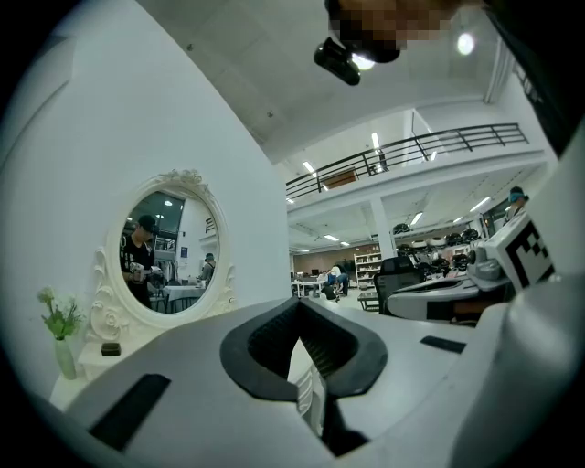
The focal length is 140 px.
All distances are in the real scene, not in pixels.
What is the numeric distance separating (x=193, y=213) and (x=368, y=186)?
2.840 meters

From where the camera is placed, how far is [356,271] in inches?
226.69

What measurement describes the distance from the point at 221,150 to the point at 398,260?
5.926 feet

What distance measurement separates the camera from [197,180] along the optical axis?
56.6 centimetres

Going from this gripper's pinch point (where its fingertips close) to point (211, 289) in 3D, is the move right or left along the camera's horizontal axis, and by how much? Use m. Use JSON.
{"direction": "left", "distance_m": 0.397}

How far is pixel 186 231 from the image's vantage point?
0.553 m

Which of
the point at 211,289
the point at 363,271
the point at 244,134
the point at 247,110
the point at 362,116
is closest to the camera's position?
the point at 211,289

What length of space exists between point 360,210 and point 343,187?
769mm

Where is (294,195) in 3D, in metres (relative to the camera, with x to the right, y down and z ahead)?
(0.001, -1.085, 3.946)

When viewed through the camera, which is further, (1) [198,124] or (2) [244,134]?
(2) [244,134]

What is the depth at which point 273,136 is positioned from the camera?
430.9 centimetres

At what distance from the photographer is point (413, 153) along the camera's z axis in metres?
2.325

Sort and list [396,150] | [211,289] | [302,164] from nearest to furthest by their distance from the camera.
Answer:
1. [211,289]
2. [396,150]
3. [302,164]

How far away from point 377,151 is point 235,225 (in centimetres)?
373.8

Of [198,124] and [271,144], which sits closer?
[198,124]

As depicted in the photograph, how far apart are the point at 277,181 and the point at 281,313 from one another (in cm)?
131.5

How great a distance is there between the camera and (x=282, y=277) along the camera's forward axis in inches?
42.09

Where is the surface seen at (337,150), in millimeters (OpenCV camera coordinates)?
(1514, -2894, 4344)

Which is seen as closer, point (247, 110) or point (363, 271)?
point (247, 110)

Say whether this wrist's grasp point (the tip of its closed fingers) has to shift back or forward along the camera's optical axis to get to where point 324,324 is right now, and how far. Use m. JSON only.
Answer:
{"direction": "back", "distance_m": 0.038}

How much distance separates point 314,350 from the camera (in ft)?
0.252

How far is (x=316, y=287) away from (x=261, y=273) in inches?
197.79

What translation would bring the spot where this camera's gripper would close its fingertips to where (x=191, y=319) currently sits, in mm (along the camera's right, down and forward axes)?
(-436, 309, 328)

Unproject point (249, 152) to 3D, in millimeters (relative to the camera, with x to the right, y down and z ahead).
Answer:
(-363, -639, 982)

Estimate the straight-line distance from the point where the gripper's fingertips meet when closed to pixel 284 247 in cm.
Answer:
106.4

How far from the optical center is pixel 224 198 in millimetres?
731

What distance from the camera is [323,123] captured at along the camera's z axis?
3.465m
